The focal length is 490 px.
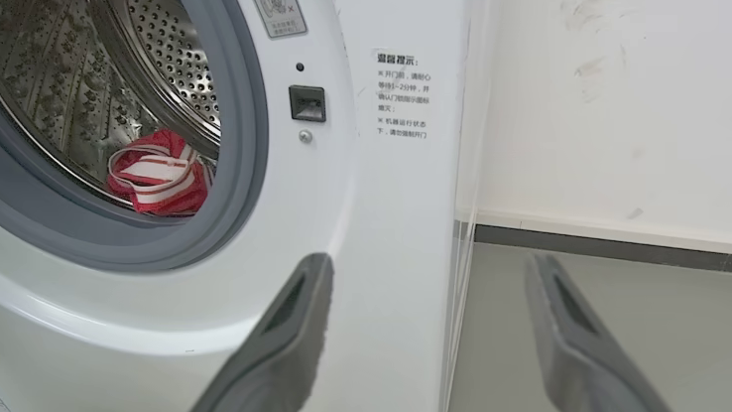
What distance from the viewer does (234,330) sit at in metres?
0.444

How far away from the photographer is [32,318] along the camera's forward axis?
49.8 cm

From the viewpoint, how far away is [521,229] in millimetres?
973

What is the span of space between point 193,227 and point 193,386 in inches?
7.27

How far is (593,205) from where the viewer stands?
89.9 cm

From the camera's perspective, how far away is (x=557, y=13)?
765 mm

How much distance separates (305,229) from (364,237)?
5.7 centimetres

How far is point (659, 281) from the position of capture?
86.2 centimetres

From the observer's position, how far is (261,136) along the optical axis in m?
0.344

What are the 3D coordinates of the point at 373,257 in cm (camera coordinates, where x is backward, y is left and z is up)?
(-34.1, -0.5, -3.6)

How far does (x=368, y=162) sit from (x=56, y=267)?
13.76 inches

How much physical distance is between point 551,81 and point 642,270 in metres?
0.414

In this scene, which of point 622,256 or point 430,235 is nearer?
point 430,235

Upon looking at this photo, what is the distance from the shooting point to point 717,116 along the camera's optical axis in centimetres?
75.2

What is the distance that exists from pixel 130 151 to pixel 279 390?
556mm

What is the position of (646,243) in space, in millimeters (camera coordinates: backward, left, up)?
(-884, -541, -71)

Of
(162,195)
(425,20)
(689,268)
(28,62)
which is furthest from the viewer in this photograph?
(689,268)

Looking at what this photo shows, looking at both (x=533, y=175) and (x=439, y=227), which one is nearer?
(x=439, y=227)

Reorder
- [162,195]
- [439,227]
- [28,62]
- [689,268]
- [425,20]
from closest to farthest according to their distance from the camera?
[425,20] → [439,227] → [162,195] → [28,62] → [689,268]

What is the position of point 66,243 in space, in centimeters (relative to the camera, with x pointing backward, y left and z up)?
(-45.8, 26.5, -3.4)

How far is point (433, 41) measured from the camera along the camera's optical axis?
0.848ft

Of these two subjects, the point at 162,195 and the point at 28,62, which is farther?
the point at 28,62
